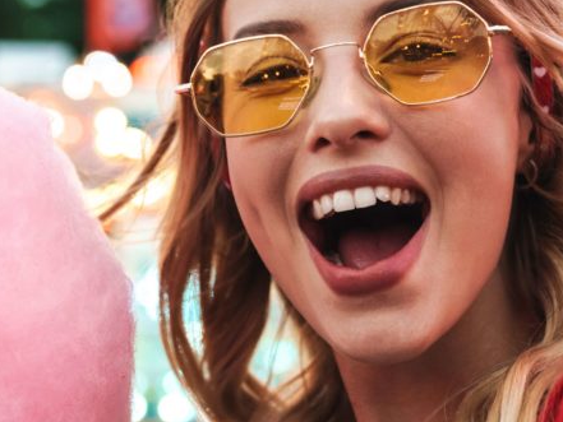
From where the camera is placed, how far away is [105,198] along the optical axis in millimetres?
2225

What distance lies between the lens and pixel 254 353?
7.41 feet

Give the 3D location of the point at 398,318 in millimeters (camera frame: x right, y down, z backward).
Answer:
(145, 132, -1553)

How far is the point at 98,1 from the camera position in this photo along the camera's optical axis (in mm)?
20276

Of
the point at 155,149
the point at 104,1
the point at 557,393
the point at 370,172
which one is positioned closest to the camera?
the point at 557,393

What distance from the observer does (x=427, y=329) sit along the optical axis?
60.9 inches

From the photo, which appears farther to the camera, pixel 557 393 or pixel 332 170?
pixel 332 170

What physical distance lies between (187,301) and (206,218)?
6.3 inches

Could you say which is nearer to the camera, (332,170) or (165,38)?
(332,170)

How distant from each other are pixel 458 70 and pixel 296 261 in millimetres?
334

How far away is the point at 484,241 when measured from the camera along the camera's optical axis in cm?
159

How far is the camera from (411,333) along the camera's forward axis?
155 cm

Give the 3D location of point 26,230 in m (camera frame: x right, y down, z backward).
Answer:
(-0.30, 0.02, -1.51)

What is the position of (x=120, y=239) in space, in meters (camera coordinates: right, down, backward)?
(-0.30, 0.05, -2.35)

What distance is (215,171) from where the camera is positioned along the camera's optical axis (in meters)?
2.06

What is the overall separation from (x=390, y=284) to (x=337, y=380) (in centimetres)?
56

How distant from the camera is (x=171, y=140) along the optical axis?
217 centimetres

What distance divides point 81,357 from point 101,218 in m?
0.64

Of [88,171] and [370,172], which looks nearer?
[370,172]

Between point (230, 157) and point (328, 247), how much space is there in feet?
0.61

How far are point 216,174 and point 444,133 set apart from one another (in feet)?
1.88

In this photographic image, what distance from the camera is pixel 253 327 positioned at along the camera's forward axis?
7.23 feet

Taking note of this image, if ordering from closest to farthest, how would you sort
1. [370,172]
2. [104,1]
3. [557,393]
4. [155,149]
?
[557,393], [370,172], [155,149], [104,1]
